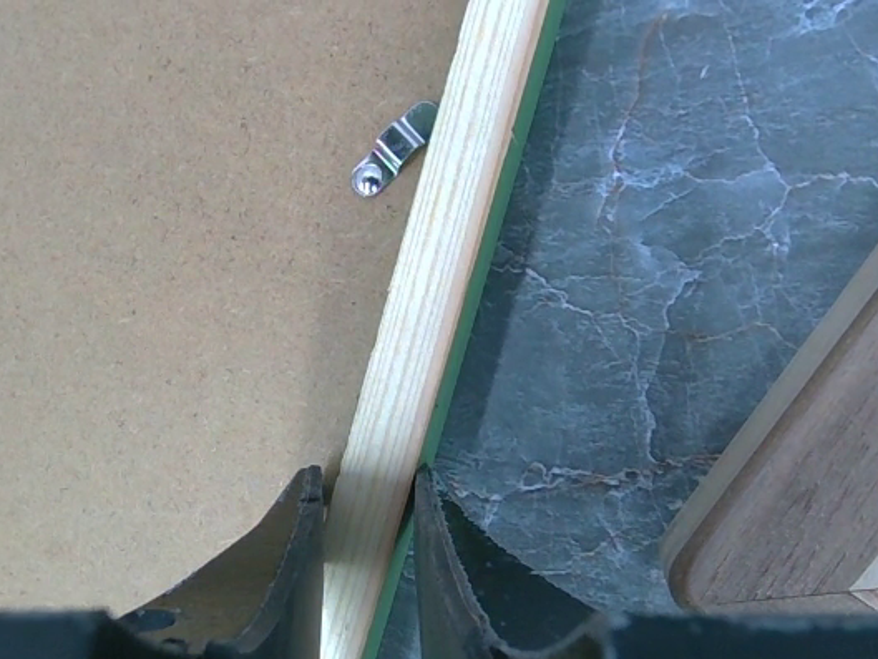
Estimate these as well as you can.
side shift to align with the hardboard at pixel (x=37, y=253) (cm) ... left 8.1
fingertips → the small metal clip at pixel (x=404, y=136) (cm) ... 7.1
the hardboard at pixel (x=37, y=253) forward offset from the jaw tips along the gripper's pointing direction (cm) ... 5.6
